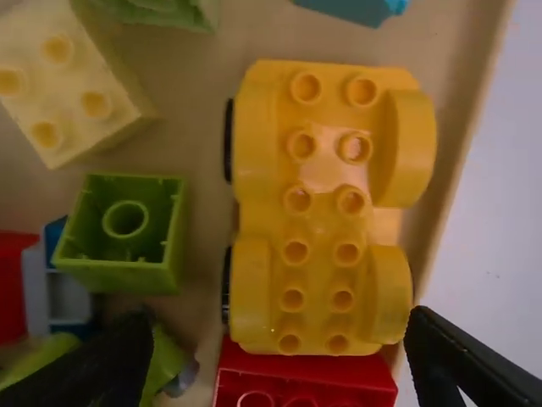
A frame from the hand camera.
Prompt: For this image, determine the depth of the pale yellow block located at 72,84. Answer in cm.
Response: 9.2 cm

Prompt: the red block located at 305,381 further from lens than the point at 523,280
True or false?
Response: false

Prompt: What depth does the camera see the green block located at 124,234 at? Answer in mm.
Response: 106 mm

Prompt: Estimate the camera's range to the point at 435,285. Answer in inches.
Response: 5.4 in

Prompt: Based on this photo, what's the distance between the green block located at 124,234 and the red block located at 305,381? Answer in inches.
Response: 3.1 in

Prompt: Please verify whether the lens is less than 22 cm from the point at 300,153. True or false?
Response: true

